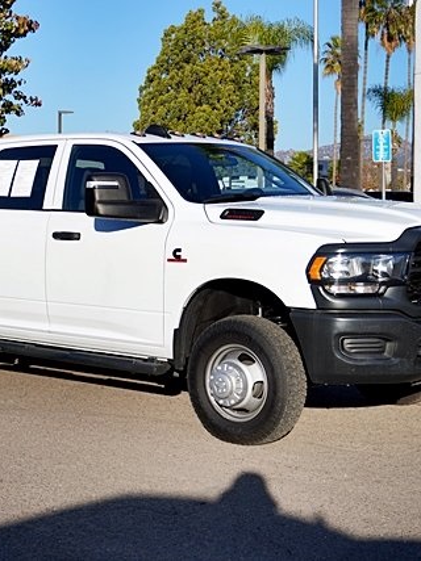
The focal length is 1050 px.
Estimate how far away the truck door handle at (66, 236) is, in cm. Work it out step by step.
Opposite edges: (51, 235), (80, 235)
Real size ≈ 20.4 cm
Size in pixels = 80 - 51 = 29 px
Depth = focal length × real size / size in pixels = 1050 × 20.4 / 29 = 738.6 cm
